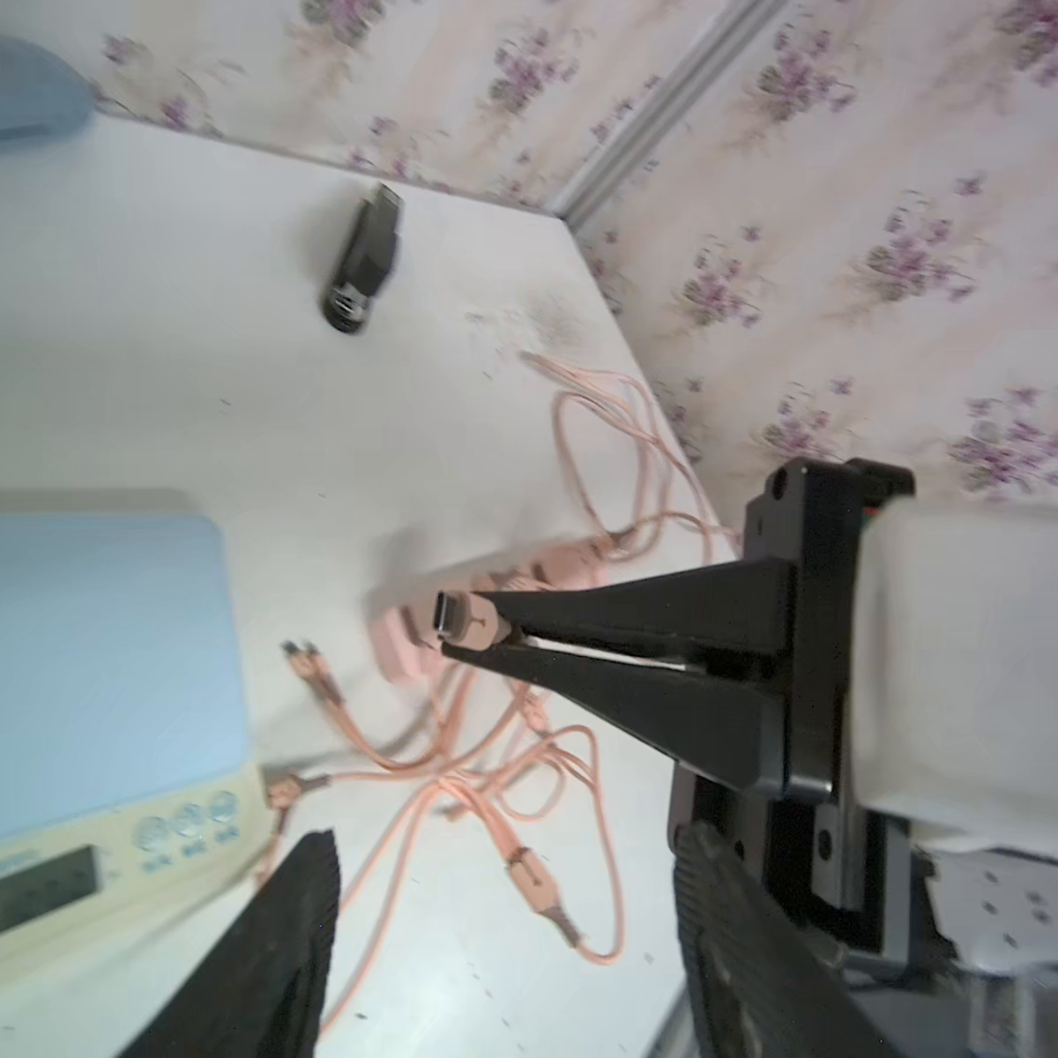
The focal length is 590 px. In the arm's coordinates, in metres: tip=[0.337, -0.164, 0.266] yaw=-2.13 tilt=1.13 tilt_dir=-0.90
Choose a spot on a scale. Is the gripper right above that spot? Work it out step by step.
Scale: pixel (67, 777)
Spot straight below the gripper: (197, 896)
Offset right in the image ≈ -0.062 m
Offset up in the image ≈ 0.038 m
Image right, in the arm's axes = (cos(yaw), sin(yaw)) = (cos(-2.13), sin(-2.13)) = (-0.531, -0.848)
Image up, in the arm's axes = (-sin(yaw), cos(yaw)) = (0.848, -0.531)
Move = offset right × image right + offset up × image up = -0.062 × (-0.531, -0.848) + 0.038 × (0.848, -0.531) = (0.065, 0.032) m
New position = tip + move = (0.337, -0.164) + (0.065, 0.032) = (0.402, -0.132) m
Length of the move = √(0.065² + 0.032²) = 0.072 m
Lined up (within 0.02 m)? 0.072 ≥ 0.02, so no
